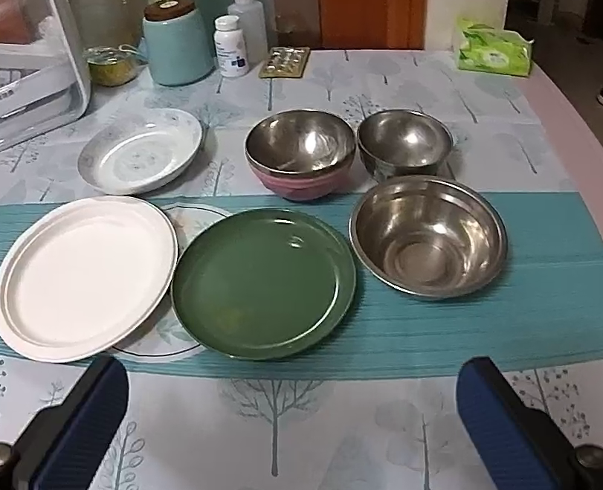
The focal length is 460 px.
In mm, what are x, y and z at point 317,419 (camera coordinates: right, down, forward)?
(13, 142, 350)

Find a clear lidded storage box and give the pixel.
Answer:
[7,57]

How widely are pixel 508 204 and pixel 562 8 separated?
3204 millimetres

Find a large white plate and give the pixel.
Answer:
(85, 276)

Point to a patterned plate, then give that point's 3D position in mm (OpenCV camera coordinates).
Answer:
(200, 217), at (-115, -31, 510)

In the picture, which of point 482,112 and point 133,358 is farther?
point 482,112

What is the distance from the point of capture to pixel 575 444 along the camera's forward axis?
30.9 cm

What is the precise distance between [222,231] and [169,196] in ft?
0.367

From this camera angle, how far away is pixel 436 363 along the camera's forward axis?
37.6 centimetres

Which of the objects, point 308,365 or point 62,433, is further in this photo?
point 308,365

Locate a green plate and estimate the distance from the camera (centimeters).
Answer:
[263,291], 43.2 centimeters

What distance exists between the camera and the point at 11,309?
0.420 metres

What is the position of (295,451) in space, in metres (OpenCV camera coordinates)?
(-0.004, 0.163, 0.334)

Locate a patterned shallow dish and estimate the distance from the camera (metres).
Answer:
(140, 150), 0.589 metres

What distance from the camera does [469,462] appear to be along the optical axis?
314mm

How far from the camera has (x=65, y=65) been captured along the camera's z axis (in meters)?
0.596

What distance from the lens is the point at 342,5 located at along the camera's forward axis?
73.0 centimetres

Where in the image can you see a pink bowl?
(300,154)

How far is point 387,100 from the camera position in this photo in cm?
64.6

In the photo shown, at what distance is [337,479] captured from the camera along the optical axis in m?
0.317

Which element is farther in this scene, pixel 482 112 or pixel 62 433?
pixel 482 112

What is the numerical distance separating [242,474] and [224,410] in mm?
58

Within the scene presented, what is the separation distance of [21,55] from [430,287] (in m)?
0.657
